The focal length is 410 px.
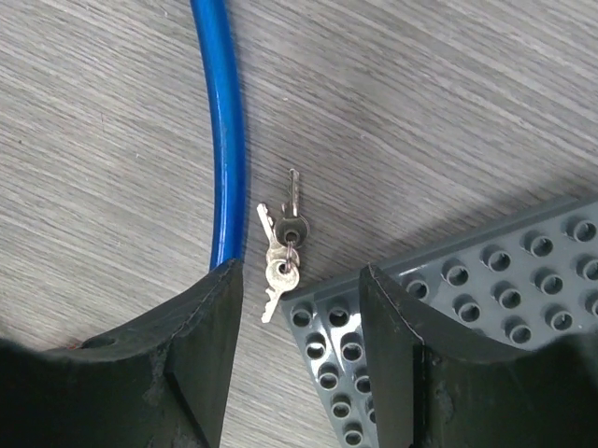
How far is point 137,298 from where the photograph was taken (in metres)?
0.184

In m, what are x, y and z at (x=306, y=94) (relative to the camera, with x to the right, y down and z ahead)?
(0.003, -0.051, 0.159)

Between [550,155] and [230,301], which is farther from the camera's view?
[550,155]

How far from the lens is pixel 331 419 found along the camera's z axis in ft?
0.598

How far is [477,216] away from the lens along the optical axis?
0.168 m

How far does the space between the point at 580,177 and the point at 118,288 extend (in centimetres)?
20.4

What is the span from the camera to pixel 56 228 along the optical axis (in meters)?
0.178

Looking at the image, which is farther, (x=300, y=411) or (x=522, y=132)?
(x=300, y=411)

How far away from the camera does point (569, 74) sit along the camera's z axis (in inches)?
6.01

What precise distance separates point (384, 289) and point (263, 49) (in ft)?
0.339

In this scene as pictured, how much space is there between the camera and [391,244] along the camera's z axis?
0.566ft

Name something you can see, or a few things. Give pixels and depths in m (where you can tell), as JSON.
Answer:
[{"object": "blue cable", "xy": [223, 131]}, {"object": "keys", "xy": [281, 245], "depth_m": 0.173}, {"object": "grey stud plate", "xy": [517, 280], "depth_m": 0.154}]

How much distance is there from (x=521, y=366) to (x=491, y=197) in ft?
0.454

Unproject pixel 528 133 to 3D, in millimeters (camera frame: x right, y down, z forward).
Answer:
(92, -36, 159)

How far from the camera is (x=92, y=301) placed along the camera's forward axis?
18.6 centimetres

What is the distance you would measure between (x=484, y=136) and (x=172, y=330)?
13.9 cm

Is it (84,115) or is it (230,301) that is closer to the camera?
(230,301)

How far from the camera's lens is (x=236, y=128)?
0.509 ft
